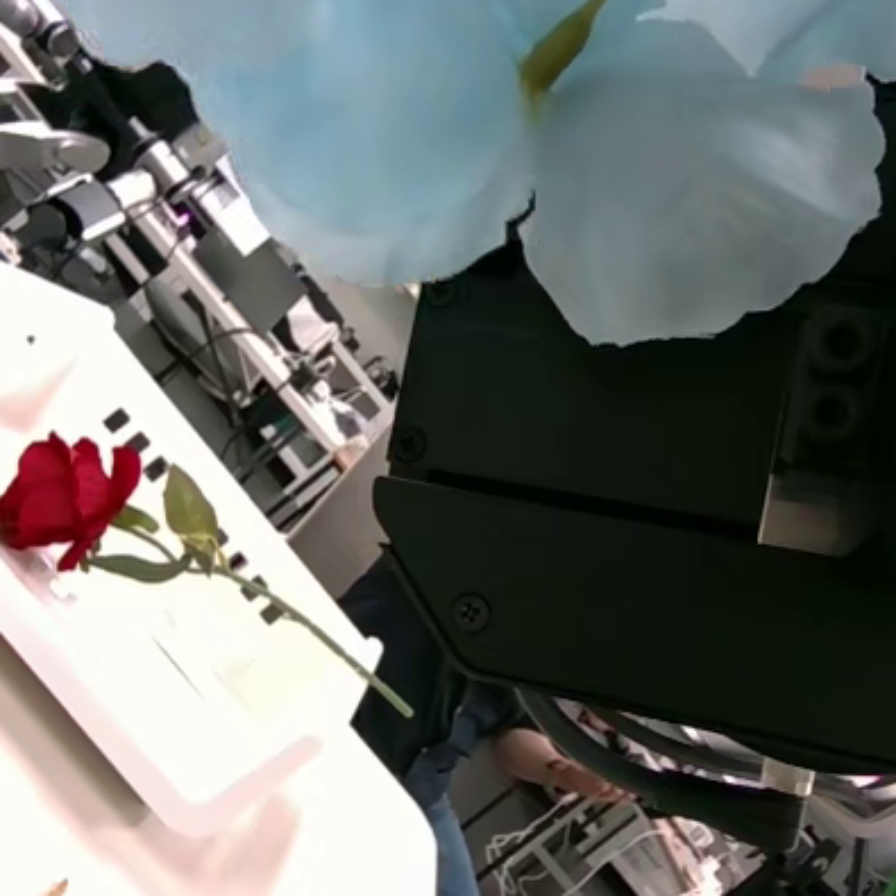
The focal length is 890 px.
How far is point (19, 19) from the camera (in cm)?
185.3
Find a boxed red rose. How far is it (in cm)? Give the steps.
Position in the image: (62, 491)
Opposite edges: (33, 549), (94, 445)
Span in pixels = sqrt((94 - 33)^2 + (549 - 445)^2) = 121 px
Real span ≈ 7.5 cm
Depth = focal length * real span / span in pixels = 890 * 7.5 / 121 = 55.2 cm
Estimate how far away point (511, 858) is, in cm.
386.0
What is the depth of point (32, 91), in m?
1.84
